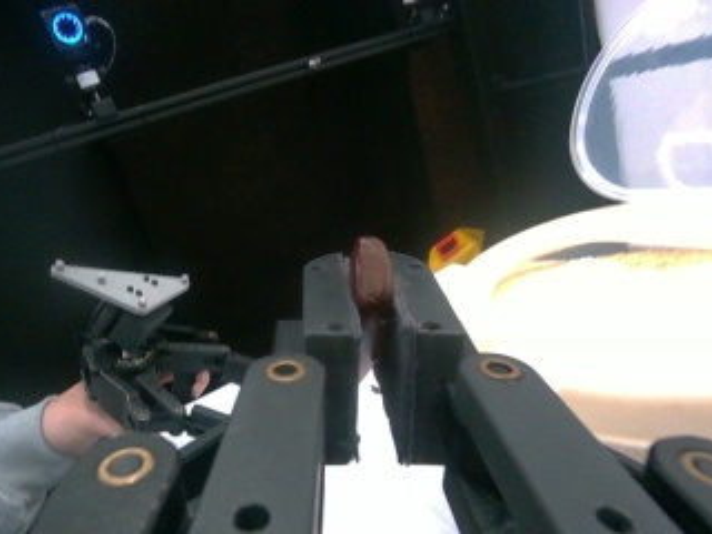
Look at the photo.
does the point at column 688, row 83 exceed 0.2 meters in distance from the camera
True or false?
True

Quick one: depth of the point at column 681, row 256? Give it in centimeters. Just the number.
27.3

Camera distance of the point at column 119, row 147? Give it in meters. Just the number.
1.087

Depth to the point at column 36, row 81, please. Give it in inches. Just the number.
38.4

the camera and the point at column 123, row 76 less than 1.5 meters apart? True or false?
True

